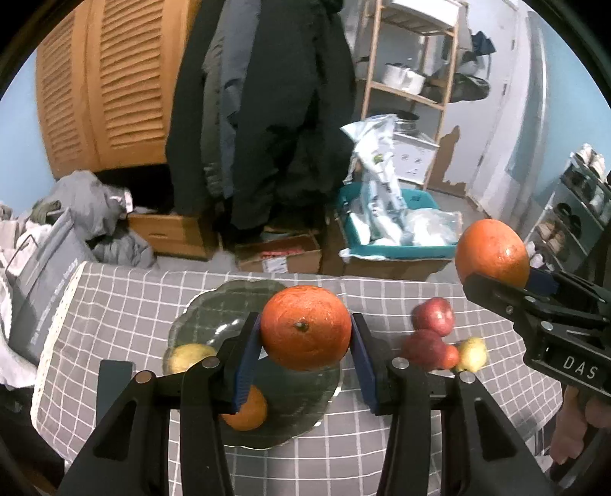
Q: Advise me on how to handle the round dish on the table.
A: Lift it with a steady grip on its rim and keep it level, since it looks breakable and has fruit in it that could roll out.
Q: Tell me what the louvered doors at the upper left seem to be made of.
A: The louvered doors seem to be made of wood.
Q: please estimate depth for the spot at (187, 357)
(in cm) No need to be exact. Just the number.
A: 25
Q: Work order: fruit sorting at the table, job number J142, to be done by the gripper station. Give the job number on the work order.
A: J142
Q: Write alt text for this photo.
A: A black gripper holds an orange above a table with a checked cloth and more fruit, with coats and shelves in the background.
